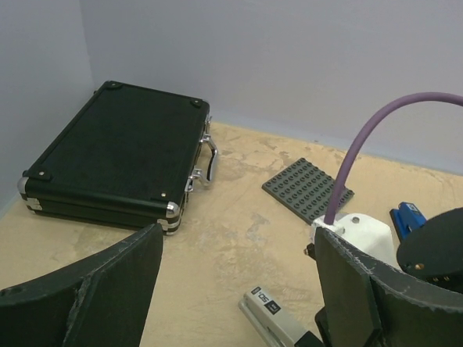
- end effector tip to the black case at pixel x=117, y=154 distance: 0.36m
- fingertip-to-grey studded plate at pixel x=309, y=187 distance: 0.43m
